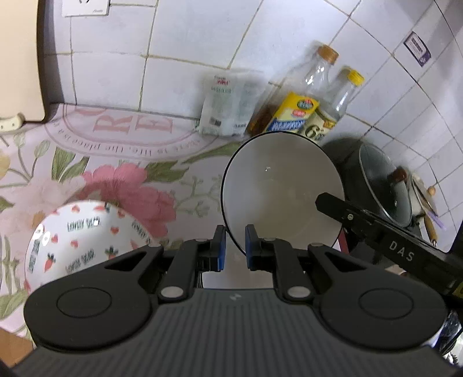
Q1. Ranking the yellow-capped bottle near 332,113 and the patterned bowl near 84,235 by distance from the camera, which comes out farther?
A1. The yellow-capped bottle.

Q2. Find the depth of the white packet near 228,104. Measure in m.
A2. 0.384 metres.

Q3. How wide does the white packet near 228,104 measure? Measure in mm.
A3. 104 millimetres.

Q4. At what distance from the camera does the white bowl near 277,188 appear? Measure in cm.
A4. 20.2 centimetres.

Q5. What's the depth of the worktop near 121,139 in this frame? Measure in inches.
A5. 14.2 inches.

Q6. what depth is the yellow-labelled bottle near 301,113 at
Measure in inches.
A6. 15.5 inches.

